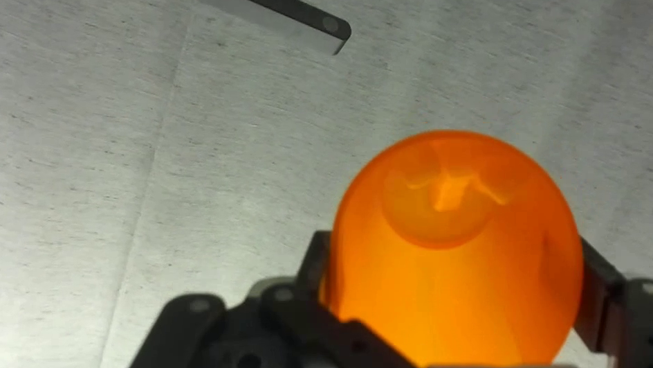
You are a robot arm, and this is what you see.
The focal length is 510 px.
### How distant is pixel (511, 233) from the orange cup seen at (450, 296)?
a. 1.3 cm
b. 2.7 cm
b

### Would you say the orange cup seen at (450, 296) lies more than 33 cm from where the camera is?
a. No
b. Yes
a

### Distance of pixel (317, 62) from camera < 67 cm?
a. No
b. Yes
a

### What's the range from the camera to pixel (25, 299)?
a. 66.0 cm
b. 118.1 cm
b

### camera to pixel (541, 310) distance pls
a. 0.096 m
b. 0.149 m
b

